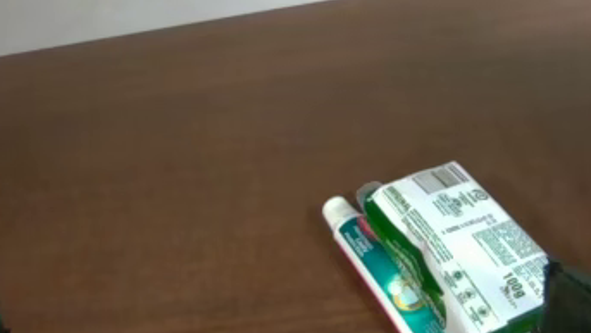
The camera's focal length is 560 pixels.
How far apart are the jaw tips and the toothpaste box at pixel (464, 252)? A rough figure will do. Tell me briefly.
Approximately 7 in.
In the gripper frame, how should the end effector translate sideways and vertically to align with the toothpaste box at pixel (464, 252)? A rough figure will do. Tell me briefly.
The gripper should go 3 in right and 4 in down.
